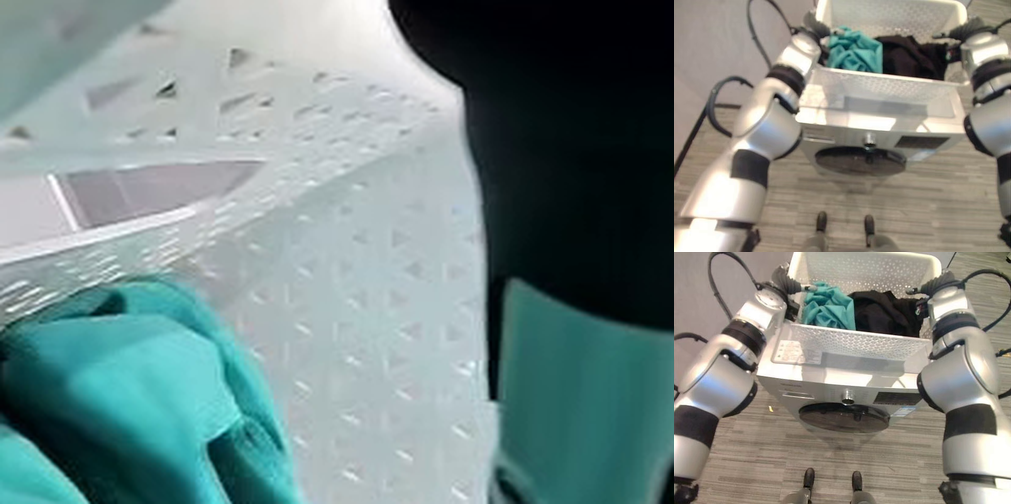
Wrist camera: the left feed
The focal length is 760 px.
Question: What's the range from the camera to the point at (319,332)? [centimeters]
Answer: approx. 25 cm

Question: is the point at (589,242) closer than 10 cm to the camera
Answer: yes

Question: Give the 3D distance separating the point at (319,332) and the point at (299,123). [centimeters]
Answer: approx. 12 cm

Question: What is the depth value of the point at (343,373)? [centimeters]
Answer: approx. 24 cm

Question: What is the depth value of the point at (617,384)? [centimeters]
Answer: approx. 7 cm

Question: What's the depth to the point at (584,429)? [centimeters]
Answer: approx. 8 cm

